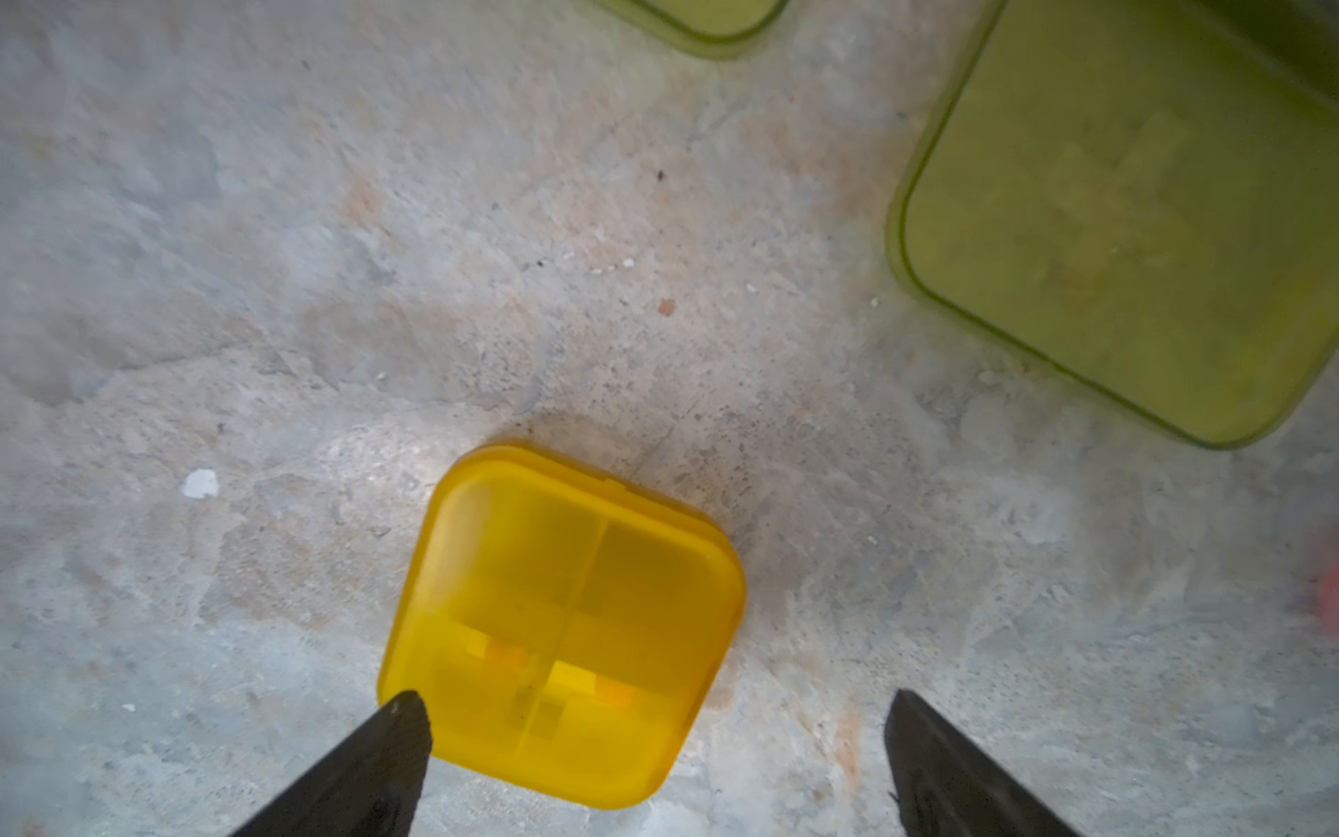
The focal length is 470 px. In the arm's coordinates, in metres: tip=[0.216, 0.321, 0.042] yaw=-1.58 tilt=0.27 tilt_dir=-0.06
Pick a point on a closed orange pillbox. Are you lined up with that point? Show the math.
Closed orange pillbox: at (566, 622)
Going straight down, the gripper lands at: (650, 672)
Offset right in the image ≈ -0.019 m
Offset up in the image ≈ 0.012 m
Image right, in the arm's axes = (cos(yaw), sin(yaw)) = (cos(-1.58), sin(-1.58)) = (-0.009, -1.000)
Image up, in the arm's axes = (-sin(yaw), cos(yaw)) = (1.000, -0.009)
Move = offset right × image right + offset up × image up = -0.019 × (-0.009, -1.000) + 0.012 × (1.000, -0.009) = (0.012, 0.019) m
Goal = tip + move = (0.216, 0.321) + (0.012, 0.019) = (0.228, 0.340) m
Length of the move = √(0.012² + 0.019²) = 0.022 m
Lined up (within 0.02 m)? 0.022 ≥ 0.02, so no
